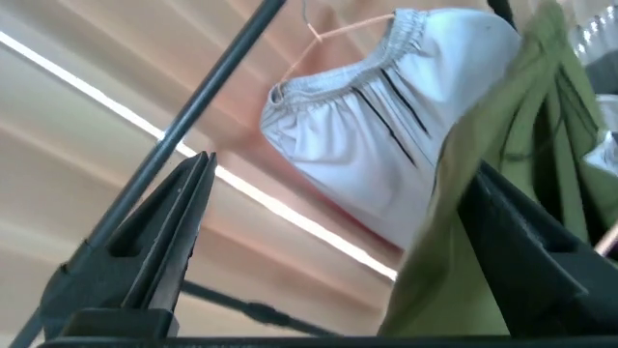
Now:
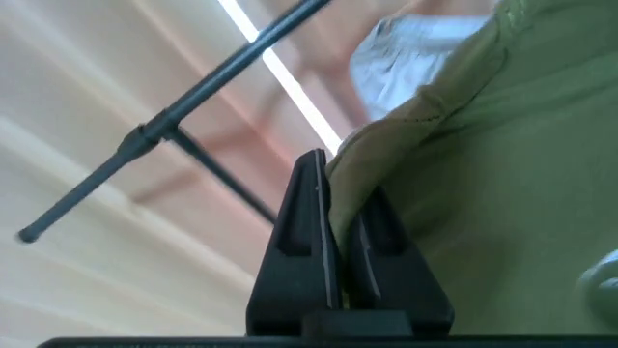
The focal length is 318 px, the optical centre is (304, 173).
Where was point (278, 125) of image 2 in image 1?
[213, 206]
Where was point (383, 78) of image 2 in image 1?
[293, 133]
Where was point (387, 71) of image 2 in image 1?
[294, 126]
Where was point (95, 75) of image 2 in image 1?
out of view
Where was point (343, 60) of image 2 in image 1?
[253, 128]
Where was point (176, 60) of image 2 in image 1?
[88, 182]
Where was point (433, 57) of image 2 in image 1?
[326, 106]
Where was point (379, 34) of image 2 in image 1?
[274, 100]
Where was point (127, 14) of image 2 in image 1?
[22, 156]
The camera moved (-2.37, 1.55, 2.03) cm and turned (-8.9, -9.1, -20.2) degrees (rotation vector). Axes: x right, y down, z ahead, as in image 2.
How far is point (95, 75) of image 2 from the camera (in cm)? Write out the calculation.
Match in image 1: out of view, so can't triangulate
Depth ≈ 51.1 cm
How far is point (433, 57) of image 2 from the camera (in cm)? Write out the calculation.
Match in image 1: (326, 106)
Lens distortion: small
Corrected for the turn = (326, 106) rotated by (8.9, 9.1, 20.2) degrees = (412, 72)
Disparity in x = 412 − 433 = -21 px
Pixels from centre = 412 − 304 = 108 px
Depth = (focal length × move right − pixels from centre × move ahead) ÷ disparity = (318 × (-2.37) − 108 × 2.03) ÷ (-21) = (-753.66 − 219.24) ÷ (-21) = -972.9 ÷ (-21) = 46.3 cm
